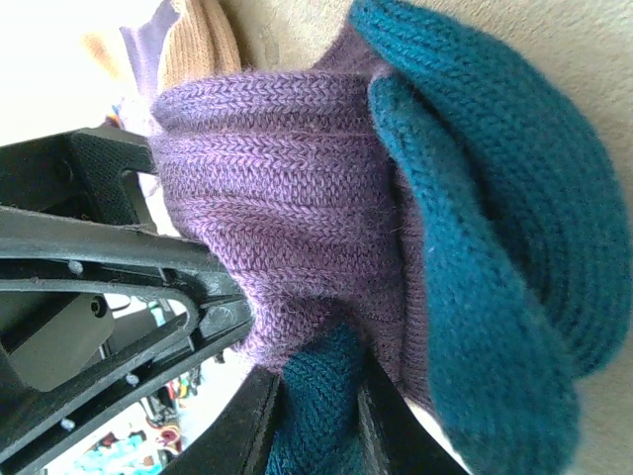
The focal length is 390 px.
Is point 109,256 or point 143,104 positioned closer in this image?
point 109,256

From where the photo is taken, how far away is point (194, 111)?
7.2 centimetres

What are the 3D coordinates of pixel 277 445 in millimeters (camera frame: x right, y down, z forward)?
(-7, 39, 71)

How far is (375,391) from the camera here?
0.070 m

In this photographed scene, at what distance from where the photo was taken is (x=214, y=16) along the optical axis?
127 mm

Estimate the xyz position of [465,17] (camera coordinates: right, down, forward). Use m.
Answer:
(0.026, -0.037, 0.066)

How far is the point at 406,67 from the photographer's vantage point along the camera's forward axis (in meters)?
0.063

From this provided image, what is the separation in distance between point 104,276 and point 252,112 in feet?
0.132

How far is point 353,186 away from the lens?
6.8 cm

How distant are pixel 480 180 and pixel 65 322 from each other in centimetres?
11.1

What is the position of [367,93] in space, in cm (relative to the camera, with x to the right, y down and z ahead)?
(0.9, -2.5, 6.8)

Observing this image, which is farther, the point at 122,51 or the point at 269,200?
the point at 122,51

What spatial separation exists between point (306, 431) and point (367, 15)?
75mm

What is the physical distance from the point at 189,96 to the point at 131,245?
0.029m

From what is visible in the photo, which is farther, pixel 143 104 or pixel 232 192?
pixel 143 104

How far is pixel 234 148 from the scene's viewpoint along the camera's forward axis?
67 mm

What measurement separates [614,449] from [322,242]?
0.195 ft

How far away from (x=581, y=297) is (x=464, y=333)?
1.8cm

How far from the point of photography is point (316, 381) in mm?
72

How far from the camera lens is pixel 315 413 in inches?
2.78

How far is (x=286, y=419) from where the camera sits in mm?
72
